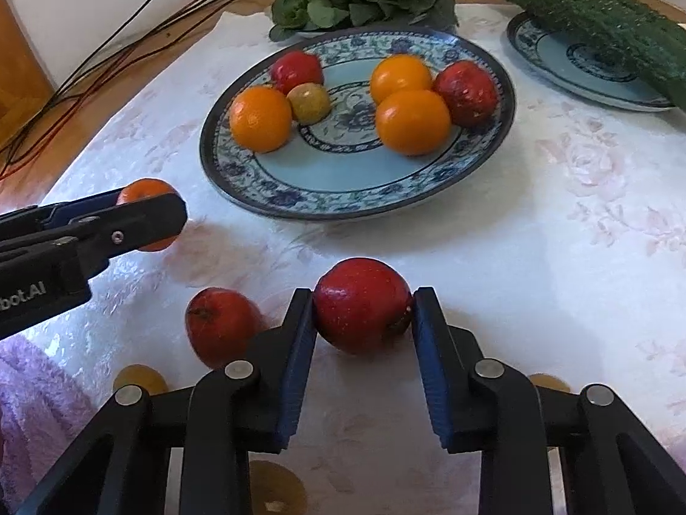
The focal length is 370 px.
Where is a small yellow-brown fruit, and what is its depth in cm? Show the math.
Position in the image: (309, 103)
Opposite edges: (303, 84), (317, 123)
Apparent size = √((317 − 303)² + (123 − 84)²) = 41 px
True size ≈ 2.3 cm
Depth = focal length × true size / apparent size = 370 × 2.3 / 41 = 20.8 cm
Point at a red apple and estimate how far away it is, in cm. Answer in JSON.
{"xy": [363, 303], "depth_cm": 10.6}
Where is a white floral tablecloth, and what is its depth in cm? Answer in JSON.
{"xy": [578, 257], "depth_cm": 13.3}
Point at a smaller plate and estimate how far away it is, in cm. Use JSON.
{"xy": [560, 62], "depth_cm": 21.9}
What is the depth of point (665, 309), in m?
0.109
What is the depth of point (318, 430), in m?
0.109
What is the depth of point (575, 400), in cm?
6.7
